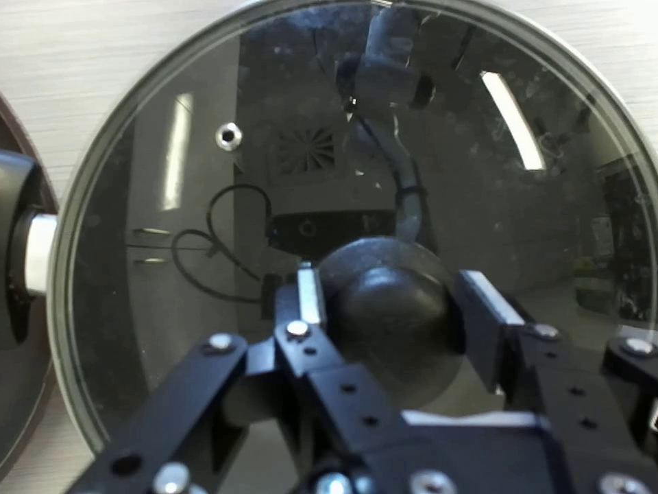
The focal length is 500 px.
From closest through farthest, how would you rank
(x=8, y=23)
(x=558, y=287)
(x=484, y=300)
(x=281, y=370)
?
(x=281, y=370) < (x=484, y=300) < (x=558, y=287) < (x=8, y=23)

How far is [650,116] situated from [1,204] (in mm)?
381

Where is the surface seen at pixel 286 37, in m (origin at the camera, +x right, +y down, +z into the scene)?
(-0.018, -0.087, 0.208)

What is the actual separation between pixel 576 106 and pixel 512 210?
0.159 ft

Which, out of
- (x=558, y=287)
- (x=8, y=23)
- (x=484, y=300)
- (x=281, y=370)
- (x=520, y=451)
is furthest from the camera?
(x=8, y=23)

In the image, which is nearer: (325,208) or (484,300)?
(484,300)

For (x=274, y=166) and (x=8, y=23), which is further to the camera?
(x=8, y=23)

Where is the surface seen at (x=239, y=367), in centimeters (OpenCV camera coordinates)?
(-2.0, 2.7, 11.1)

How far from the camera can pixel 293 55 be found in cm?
21.0

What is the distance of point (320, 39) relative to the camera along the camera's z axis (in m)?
0.210

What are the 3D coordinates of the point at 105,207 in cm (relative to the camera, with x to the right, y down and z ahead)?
(-9.6, -1.7, 21.0)

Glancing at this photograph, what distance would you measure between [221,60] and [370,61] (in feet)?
0.205

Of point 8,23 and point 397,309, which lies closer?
point 397,309

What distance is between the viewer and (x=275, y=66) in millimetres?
210

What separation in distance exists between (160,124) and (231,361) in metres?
0.136

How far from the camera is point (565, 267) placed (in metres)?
0.223

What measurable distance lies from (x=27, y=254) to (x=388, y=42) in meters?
0.179

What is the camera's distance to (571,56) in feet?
0.682

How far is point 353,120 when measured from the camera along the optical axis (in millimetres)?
216

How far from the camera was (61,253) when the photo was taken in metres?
0.208

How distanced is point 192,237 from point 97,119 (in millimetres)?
146

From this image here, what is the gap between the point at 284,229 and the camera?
0.713 feet

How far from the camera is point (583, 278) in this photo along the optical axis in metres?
0.222
